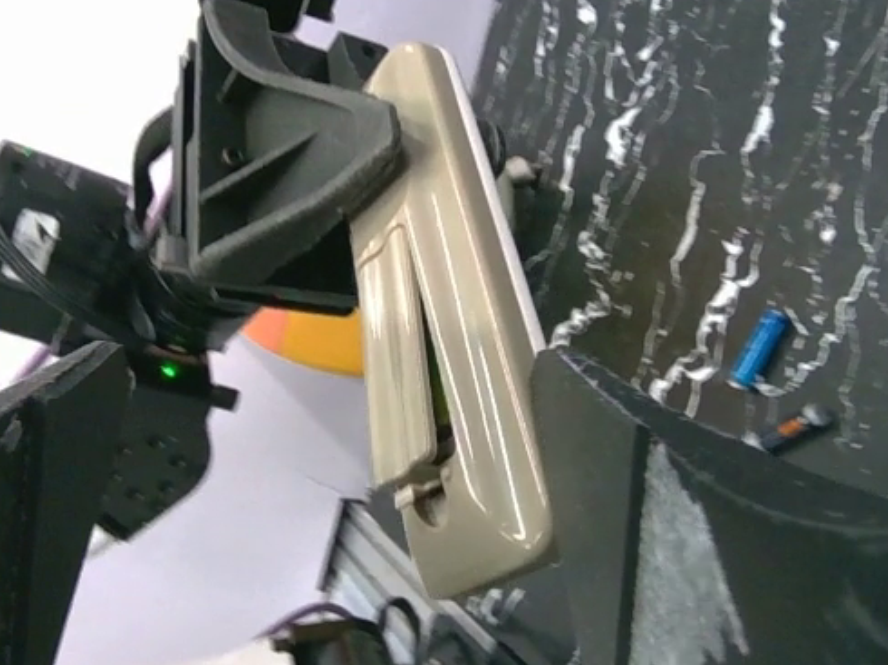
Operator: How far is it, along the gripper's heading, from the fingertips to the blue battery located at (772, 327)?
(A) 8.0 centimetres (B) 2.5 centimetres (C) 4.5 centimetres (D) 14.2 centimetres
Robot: (D)
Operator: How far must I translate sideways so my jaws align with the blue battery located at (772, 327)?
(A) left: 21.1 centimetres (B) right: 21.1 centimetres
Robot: (B)
